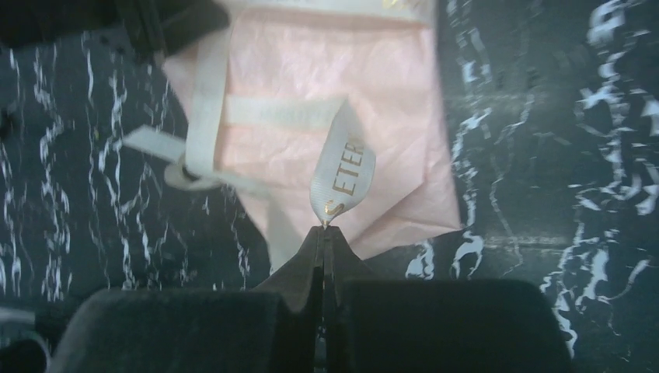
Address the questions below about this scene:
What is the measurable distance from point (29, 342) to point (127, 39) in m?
0.48

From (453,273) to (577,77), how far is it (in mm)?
174

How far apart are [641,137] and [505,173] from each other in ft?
0.29

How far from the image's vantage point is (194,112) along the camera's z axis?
289mm

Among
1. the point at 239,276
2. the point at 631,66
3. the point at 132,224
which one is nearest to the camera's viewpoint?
the point at 631,66

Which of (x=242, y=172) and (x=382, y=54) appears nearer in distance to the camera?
(x=382, y=54)

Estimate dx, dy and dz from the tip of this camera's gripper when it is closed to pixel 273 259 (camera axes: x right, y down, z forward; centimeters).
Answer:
(-5.4, 4.9, 17.9)

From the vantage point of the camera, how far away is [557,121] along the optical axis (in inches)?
9.70

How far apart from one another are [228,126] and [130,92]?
0.17 meters

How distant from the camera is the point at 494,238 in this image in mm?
268

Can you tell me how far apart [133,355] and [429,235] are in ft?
0.88

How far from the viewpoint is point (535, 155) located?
9.98 inches

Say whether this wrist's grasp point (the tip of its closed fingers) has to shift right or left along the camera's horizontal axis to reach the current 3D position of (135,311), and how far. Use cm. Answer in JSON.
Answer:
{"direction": "left", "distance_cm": 1.7}

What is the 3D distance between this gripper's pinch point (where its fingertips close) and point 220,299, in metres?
0.12

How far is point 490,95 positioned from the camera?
26.0 centimetres

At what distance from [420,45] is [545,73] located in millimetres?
97

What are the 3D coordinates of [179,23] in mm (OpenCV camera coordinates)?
(-112, -124, 249)

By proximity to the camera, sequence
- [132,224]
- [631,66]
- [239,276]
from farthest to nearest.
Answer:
1. [132,224]
2. [239,276]
3. [631,66]

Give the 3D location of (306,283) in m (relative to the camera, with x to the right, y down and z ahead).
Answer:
(-0.006, 0.023, 0.083)

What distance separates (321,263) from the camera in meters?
0.10

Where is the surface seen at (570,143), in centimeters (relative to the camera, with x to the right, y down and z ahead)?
(17.6, -3.4, 24.5)

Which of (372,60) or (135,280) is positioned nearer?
(372,60)

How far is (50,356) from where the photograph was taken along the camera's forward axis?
453 mm

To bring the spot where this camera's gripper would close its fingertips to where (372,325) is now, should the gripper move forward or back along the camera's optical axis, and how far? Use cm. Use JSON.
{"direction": "back", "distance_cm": 11.7}

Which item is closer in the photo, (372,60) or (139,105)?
(372,60)

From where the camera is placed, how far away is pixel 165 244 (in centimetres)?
38.3

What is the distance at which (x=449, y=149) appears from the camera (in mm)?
273
